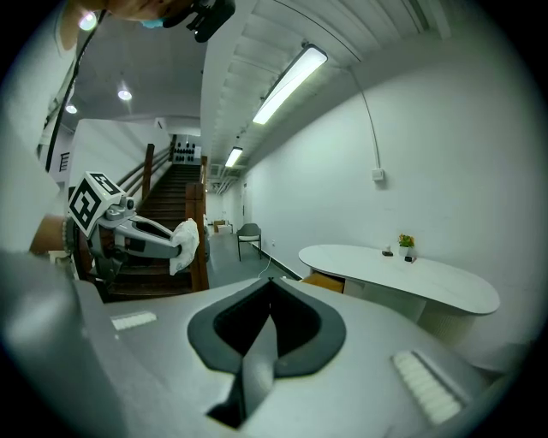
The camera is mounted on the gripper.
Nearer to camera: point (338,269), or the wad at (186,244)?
The wad at (186,244) is the nearer one.

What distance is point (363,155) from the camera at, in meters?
It's roughly 0.93 metres from the lens.

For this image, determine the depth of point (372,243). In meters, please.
Looks like 0.89 metres.

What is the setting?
It is an indoor room with white walls, a staircase and ceiling lights.

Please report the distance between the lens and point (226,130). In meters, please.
Somewhere near 2.28 metres.

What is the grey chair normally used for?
Sitting on

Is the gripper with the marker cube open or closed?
Closed on something white

